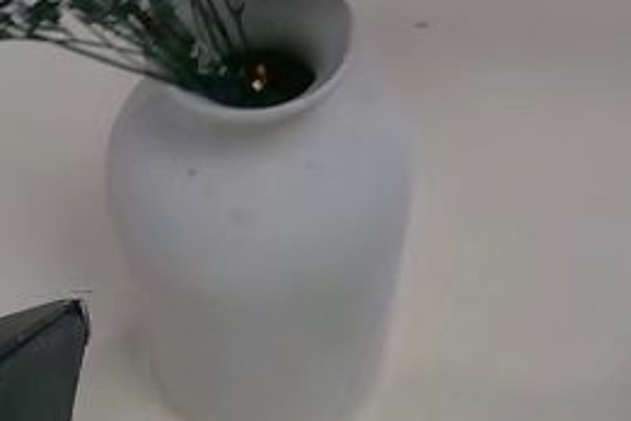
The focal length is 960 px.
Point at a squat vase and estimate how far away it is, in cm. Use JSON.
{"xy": [257, 257], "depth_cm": 21.2}
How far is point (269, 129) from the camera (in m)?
0.20
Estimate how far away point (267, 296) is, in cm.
22.0
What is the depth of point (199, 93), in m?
0.19
